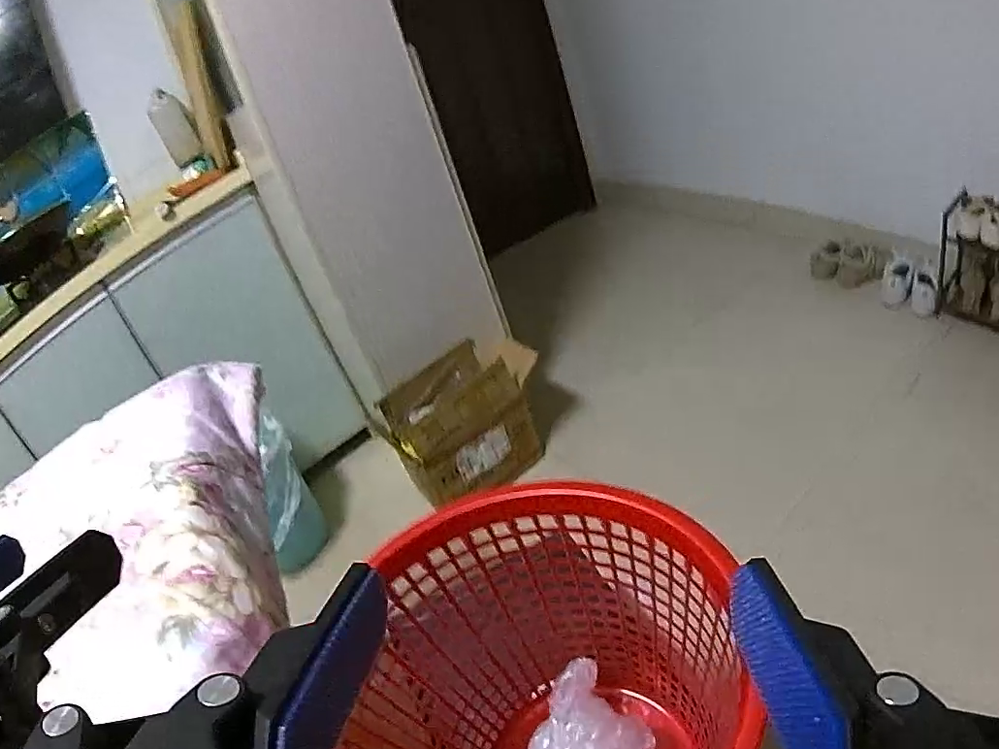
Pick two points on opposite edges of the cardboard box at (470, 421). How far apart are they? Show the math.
Physical size ≈ 28.5 cm
Edge pixels: (405, 467), (524, 385)
Size in the image = √((524 - 405)² + (467 - 385)²) = 145 px
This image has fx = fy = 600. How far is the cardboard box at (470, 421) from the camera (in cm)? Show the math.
Depth = focal length · physical size / size in the image = 600 · 28.5 / 145 = 117.9 cm
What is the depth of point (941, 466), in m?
1.00
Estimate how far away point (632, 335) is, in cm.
158.9
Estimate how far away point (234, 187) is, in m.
1.04
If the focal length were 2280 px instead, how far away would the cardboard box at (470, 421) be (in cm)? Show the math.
Depth = focal length · physical size / size in the image = 2280 · 28.5 / 145 = 448.1 cm
